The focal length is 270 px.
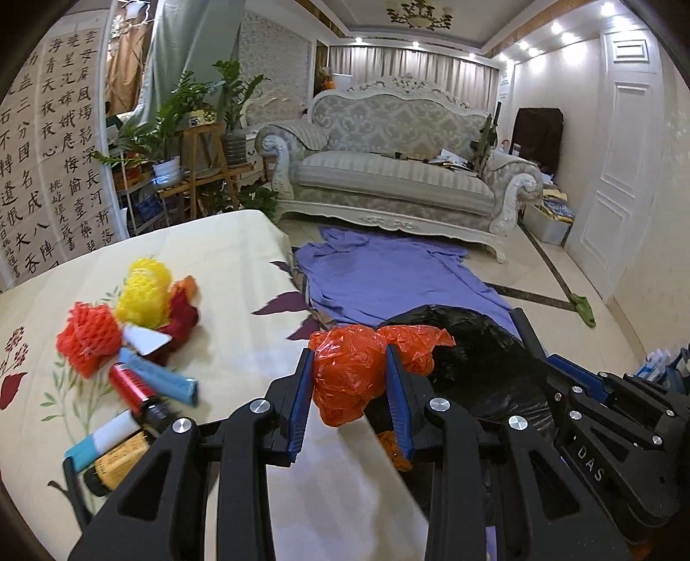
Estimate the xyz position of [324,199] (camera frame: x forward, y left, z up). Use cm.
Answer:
(163.4, 15.5, 58.9)

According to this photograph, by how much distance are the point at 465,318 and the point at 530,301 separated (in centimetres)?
130.8

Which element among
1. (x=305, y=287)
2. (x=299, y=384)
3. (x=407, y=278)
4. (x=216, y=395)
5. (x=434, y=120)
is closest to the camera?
(x=299, y=384)

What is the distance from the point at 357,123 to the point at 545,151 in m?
2.302

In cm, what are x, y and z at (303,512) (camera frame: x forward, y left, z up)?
(10.4, 2.4, -12.0)

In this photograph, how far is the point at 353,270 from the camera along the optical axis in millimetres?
1366

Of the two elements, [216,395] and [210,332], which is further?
[210,332]

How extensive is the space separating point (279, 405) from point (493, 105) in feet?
20.459

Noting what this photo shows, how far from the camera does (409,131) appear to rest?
5.827ft

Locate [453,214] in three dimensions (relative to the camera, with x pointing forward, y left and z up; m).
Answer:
(1.499, -0.647, 0.468)

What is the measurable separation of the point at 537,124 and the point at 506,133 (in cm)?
127.1

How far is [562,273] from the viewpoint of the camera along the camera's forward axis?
1591 millimetres

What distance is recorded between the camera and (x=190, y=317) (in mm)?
186

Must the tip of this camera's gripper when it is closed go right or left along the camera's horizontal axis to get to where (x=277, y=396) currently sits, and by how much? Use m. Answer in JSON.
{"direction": "left", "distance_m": 0.024}

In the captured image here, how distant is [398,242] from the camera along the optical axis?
1629 millimetres

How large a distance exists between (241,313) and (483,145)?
2.065 metres

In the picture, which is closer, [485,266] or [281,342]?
[281,342]

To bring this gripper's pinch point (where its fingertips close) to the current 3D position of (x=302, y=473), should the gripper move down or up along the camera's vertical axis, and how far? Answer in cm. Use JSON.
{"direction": "down", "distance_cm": 6.9}

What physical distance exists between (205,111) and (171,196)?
1.902ft

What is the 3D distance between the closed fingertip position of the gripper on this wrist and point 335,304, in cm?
102.9

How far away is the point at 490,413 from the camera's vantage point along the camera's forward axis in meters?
0.304

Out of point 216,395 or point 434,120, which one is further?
point 434,120

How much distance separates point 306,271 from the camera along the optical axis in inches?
52.89

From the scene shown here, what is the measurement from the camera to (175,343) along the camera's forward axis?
17.5 cm

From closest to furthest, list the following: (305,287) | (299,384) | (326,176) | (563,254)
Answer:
(299,384) → (305,287) → (326,176) → (563,254)

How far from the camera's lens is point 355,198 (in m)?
1.589

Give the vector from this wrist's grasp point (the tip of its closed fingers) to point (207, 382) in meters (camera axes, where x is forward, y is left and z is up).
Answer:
(0.032, 0.101, -0.031)
